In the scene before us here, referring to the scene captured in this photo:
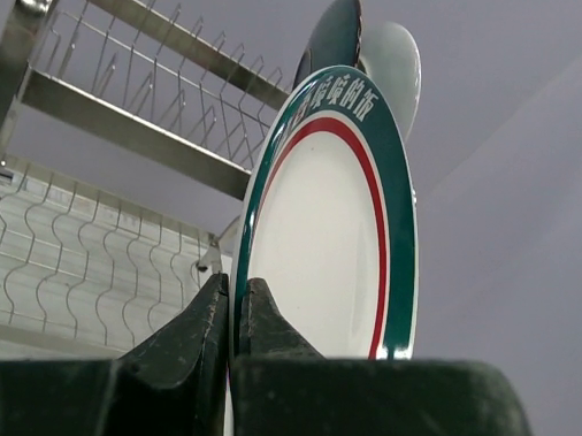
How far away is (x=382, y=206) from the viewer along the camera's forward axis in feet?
0.888

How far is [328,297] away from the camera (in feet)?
0.737

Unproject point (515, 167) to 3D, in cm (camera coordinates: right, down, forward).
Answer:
(41.5, -9.3, 87.0)

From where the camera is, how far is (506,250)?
0.831m

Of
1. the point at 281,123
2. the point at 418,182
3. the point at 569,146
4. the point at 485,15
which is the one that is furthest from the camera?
the point at 418,182

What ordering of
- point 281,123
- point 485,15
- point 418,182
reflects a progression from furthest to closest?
1. point 418,182
2. point 485,15
3. point 281,123

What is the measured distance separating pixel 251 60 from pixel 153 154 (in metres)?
0.376

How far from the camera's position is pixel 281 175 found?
187 mm

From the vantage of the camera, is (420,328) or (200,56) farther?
(420,328)

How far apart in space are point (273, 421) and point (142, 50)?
0.665m

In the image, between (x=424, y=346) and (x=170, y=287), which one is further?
(x=424, y=346)

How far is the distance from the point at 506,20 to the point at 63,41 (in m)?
0.674

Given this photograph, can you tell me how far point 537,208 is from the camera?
2.669 feet

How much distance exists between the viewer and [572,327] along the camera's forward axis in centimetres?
71.4

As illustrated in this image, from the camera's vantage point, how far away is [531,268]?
2.587 ft

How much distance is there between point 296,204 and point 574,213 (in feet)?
2.402

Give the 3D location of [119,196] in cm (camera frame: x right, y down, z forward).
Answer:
(-28.1, -3.6, 71.9)

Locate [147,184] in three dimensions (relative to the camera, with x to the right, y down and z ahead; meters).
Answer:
(-0.257, -0.060, 0.796)

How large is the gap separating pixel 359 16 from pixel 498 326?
609mm

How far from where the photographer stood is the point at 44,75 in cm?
30.6

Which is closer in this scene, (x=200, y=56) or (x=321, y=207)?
(x=321, y=207)

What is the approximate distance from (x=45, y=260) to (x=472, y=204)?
764 millimetres

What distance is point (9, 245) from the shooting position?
1.864ft
